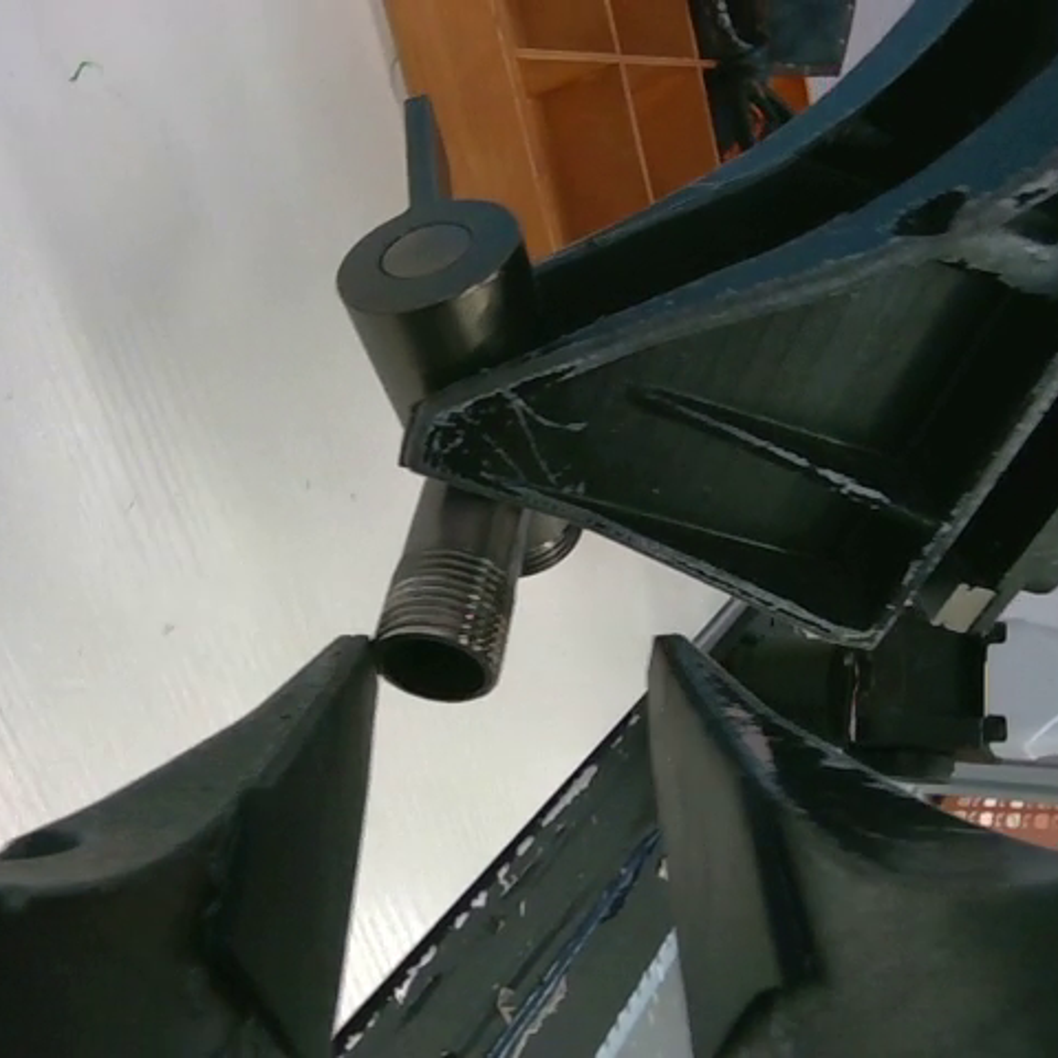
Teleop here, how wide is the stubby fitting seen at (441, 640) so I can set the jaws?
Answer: Approx. 1.9 cm
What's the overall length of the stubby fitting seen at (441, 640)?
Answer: Approx. 3.2 cm
